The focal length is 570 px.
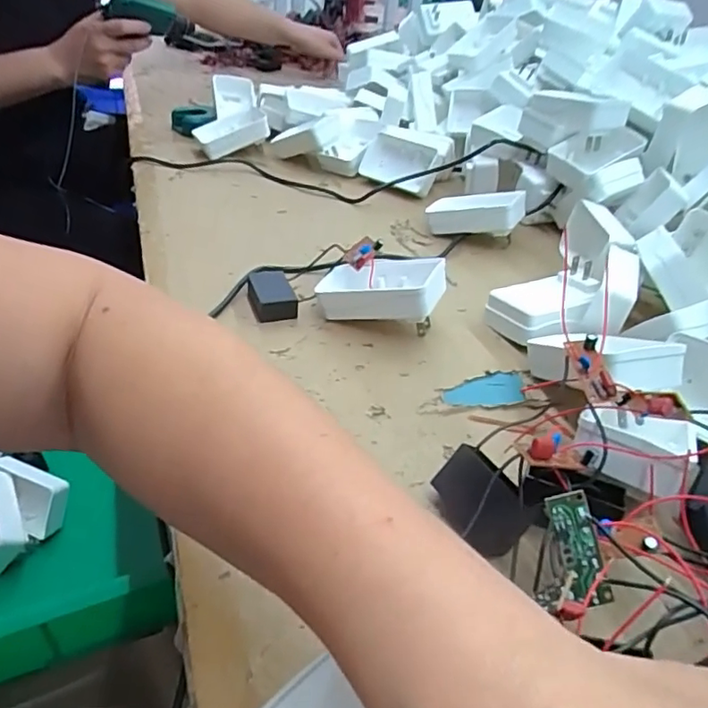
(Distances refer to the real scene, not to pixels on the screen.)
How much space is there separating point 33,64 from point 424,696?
3.215 ft

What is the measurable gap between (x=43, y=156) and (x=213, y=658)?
90.8 cm

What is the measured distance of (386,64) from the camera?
0.87 m

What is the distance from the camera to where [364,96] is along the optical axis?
0.80 metres

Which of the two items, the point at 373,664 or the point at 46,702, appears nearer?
the point at 373,664

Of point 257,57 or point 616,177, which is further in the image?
point 257,57

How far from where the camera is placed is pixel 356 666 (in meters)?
0.14

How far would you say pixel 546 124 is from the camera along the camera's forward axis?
0.61m

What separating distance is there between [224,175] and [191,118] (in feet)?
0.58

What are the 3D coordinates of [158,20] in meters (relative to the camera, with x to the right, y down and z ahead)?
(-0.294, -0.503, 0.865)

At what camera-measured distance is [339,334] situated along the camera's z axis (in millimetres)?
429

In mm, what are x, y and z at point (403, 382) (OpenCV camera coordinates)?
(34, 19, 389)

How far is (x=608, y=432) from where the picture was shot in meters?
0.29

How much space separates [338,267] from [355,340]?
0.240 ft

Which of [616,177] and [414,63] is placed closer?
[616,177]

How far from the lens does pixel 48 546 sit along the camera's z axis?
0.56 m

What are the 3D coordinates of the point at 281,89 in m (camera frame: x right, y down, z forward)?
(-0.100, -0.364, 0.791)

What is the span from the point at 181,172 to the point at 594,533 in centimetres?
61.6

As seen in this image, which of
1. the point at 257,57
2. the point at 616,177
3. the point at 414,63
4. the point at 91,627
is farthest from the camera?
the point at 257,57

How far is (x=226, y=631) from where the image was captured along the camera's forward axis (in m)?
0.24

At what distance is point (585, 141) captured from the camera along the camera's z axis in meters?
0.57

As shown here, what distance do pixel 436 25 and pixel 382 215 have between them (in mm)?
421

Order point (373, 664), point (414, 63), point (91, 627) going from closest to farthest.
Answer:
point (373, 664) < point (91, 627) < point (414, 63)
